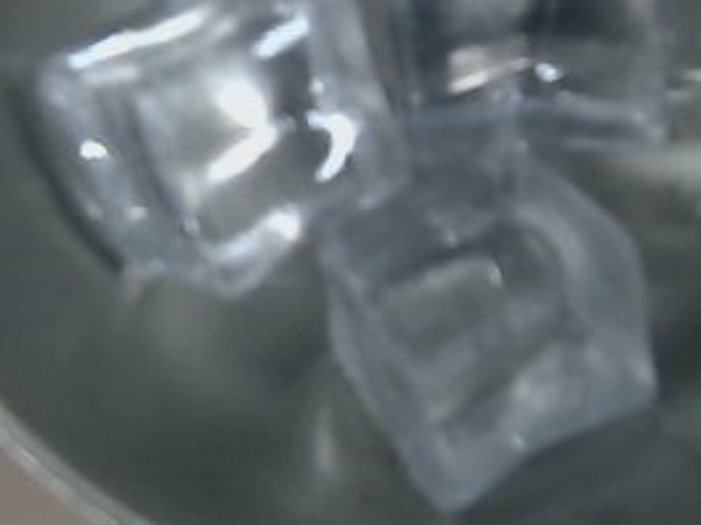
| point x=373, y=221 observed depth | 13.7 cm |
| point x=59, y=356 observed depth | 13.2 cm |
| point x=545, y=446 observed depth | 12.2 cm |
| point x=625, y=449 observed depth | 12.4 cm |
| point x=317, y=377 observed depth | 12.8 cm |
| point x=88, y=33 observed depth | 14.9 cm |
